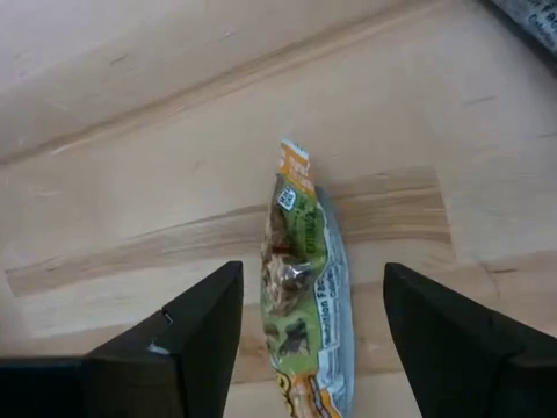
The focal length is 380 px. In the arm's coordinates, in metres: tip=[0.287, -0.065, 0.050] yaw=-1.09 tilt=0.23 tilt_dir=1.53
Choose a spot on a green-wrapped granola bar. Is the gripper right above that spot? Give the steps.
Green-wrapped granola bar: at (303, 289)
Spot straight below the gripper: (323, 247)
Offset right in the image: about -0.007 m
Offset up in the image: about -0.019 m
Image right, in the arm's axes = (cos(yaw), sin(yaw)) = (cos(-1.09), sin(-1.09)) = (0.462, -0.887)
Image up, in the arm's axes = (-sin(yaw), cos(yaw)) = (0.887, 0.462)
Move = offset right * image right + offset up * image up = -0.007 * (0.462, -0.887) + (-0.019) * (0.887, 0.462) = (-0.020, -0.003) m
Target = tip + move = (0.287, -0.065) + (-0.020, -0.003) = (0.267, -0.068) m
Distance to move = sqrt((-0.020)^2 + (-0.003)^2) = 0.02022 m
Lined up (within 0.02 m)? 0.02022 >= 0.02, so no
